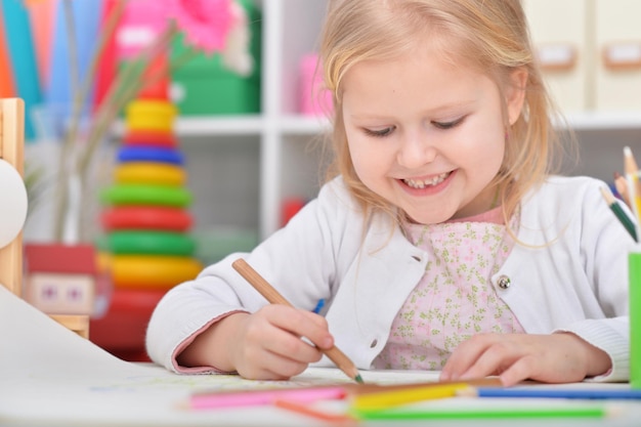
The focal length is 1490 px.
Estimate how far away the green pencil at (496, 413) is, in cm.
86.5
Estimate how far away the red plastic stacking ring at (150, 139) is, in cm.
217.6
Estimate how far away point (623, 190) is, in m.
1.06
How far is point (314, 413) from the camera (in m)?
0.86
